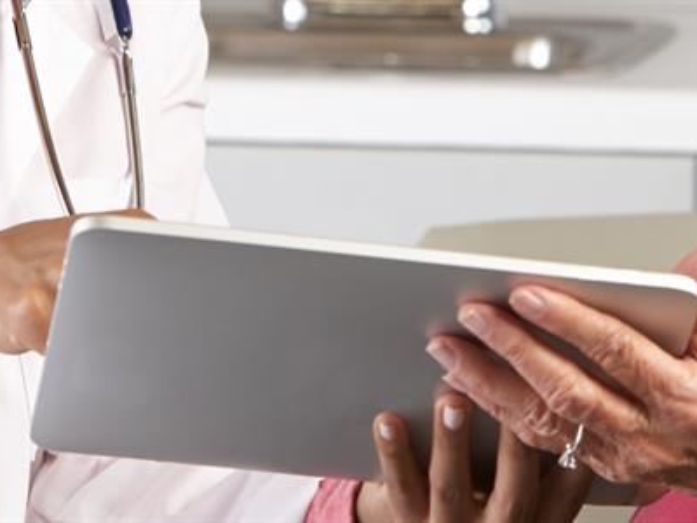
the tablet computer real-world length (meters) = 0.24
